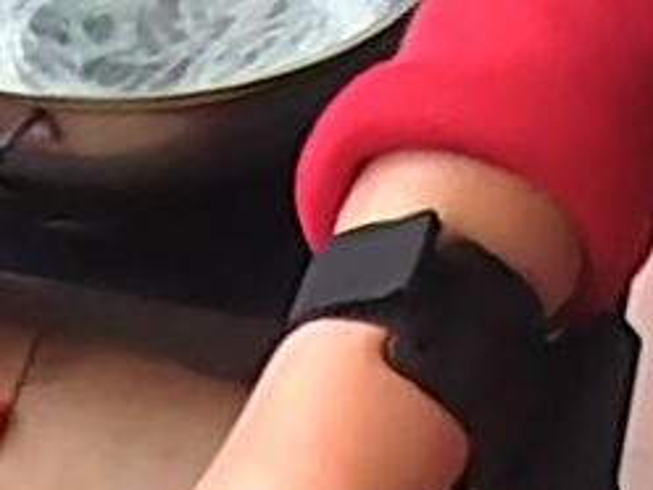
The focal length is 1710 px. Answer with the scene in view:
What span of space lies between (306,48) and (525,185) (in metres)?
0.343

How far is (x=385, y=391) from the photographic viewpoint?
0.379 m

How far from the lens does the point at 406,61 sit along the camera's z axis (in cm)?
40.9

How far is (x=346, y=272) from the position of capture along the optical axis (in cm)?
40.2

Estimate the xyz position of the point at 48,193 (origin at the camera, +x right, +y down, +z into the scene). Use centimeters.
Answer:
(-11.1, -2.1, 67.5)

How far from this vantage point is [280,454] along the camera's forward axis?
37.8 cm

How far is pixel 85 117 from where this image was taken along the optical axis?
2.042 ft

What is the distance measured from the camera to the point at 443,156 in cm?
39.9

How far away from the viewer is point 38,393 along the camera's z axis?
0.693m

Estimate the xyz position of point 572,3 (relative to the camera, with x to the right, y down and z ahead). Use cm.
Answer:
(5.6, -5.5, 40.4)

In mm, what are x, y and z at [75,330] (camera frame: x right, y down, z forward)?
(-101, 34, 681)

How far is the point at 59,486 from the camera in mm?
662

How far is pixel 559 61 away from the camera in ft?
1.308
